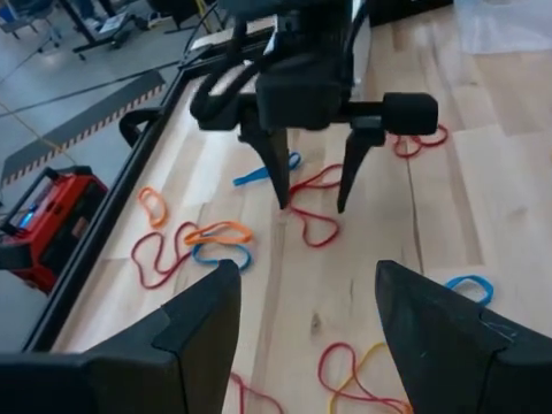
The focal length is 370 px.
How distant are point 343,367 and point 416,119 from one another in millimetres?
183

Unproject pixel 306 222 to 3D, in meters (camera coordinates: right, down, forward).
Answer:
(0.030, 0.015, 0.364)

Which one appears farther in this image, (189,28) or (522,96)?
(189,28)

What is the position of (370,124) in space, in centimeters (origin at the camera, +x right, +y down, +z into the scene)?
(7.1, -6.1, 27.9)

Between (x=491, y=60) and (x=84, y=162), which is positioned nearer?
(x=491, y=60)

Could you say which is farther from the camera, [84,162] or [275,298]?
[84,162]

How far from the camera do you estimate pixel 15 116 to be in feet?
12.12

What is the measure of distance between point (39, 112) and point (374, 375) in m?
4.19

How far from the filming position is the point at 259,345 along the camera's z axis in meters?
0.30

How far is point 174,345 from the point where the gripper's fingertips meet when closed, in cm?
5.6

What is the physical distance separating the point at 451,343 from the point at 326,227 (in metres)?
0.28

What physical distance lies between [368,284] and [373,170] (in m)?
0.13

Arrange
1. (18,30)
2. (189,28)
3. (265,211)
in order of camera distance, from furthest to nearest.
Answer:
(18,30) > (189,28) > (265,211)

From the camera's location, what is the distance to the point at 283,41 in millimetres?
273

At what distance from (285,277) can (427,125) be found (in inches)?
6.66

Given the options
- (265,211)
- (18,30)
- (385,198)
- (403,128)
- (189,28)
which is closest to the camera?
(403,128)

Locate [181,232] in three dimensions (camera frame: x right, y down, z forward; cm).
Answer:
(-10.7, 2.9, 41.9)

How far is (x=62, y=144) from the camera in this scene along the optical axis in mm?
2887

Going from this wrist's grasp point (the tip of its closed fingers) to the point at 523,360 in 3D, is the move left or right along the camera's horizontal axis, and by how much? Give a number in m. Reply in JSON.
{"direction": "right", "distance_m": 0.026}

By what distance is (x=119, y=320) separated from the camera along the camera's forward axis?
0.37 metres

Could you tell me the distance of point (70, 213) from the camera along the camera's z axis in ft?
5.17

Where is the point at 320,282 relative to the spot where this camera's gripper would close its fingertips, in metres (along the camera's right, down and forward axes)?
(0.027, 0.044, 0.205)

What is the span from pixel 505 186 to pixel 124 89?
3.36 metres

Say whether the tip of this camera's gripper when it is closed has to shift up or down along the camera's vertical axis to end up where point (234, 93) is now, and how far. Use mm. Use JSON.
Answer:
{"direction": "up", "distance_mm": 111}

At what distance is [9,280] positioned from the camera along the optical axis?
1.97 metres

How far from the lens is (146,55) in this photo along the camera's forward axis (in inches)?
138.51

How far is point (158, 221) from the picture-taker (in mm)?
444
